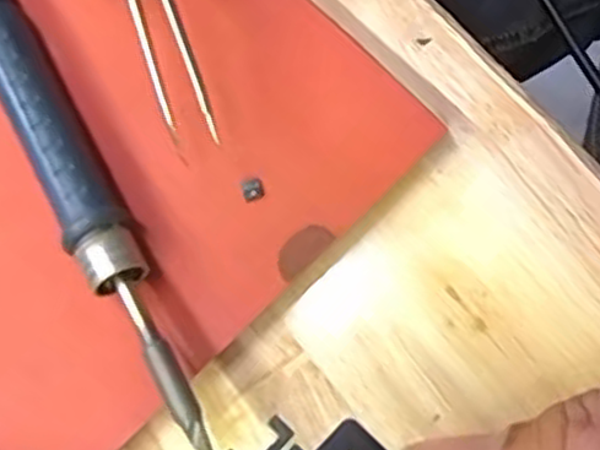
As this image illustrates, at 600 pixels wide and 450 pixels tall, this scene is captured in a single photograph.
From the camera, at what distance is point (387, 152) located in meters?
0.17

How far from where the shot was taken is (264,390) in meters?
0.18

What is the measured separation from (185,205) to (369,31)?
0.06 m

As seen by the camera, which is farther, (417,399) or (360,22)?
(360,22)

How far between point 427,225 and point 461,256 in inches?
0.40

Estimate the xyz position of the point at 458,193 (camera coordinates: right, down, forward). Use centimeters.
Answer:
(3.5, -0.7, 17.7)

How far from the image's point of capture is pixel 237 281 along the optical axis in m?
0.17

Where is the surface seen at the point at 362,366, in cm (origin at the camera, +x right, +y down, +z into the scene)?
(1.3, 2.9, 17.2)

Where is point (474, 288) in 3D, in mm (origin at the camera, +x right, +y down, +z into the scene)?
(37, 13, 171)

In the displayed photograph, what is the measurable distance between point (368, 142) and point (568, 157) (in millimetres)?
44

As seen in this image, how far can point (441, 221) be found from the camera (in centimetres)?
17.7

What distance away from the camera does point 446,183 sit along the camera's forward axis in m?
0.18

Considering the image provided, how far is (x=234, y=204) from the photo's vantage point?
7.04 inches

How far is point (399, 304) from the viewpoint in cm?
17.4

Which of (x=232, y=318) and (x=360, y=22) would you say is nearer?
(x=232, y=318)

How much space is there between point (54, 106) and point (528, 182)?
4.08 inches

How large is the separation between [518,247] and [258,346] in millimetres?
59

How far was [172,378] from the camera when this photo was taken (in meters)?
0.16

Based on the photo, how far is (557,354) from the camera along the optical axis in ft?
0.54

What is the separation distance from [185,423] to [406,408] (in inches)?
1.71
